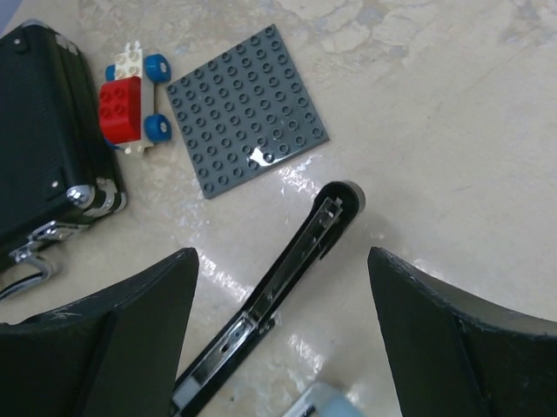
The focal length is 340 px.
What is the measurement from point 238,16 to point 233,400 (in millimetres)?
368

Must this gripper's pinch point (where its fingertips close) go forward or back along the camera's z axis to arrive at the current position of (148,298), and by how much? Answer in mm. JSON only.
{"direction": "back", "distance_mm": 55}

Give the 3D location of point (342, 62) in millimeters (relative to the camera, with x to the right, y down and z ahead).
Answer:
(52, -138, 310)

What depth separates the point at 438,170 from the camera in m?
0.279

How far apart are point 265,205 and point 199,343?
0.143 meters

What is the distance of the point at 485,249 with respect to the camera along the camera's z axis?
26.4cm

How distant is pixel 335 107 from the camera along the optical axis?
30.7 centimetres

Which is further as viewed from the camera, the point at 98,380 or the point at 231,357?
the point at 231,357

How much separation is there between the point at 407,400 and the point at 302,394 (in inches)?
8.29

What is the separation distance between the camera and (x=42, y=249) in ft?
1.164

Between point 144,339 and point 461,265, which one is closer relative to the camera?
point 144,339

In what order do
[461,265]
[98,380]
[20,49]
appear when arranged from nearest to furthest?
[98,380] → [461,265] → [20,49]

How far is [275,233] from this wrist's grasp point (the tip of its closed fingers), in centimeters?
16.0

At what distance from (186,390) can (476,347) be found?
279mm

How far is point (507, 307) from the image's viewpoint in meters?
0.256

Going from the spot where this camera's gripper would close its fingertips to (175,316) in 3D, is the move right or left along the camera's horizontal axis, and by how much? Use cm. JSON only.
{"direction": "left", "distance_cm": 3.6}

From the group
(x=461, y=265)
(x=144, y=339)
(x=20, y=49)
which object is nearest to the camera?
(x=144, y=339)

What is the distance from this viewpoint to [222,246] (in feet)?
1.056

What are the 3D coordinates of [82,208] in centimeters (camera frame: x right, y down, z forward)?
(-18.4, -0.5, 30.7)

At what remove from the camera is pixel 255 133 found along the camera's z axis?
31.6 cm

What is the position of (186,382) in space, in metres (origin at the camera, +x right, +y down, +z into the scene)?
(-0.083, 0.142, 0.285)

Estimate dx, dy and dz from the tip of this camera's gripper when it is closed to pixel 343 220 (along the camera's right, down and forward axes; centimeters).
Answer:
(4.0, -1.4, 7.8)

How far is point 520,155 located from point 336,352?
21.6 cm

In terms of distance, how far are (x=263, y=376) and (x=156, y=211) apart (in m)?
0.188

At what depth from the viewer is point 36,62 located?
0.324m

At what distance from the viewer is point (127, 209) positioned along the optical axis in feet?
1.159

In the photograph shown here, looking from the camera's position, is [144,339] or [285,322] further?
[285,322]
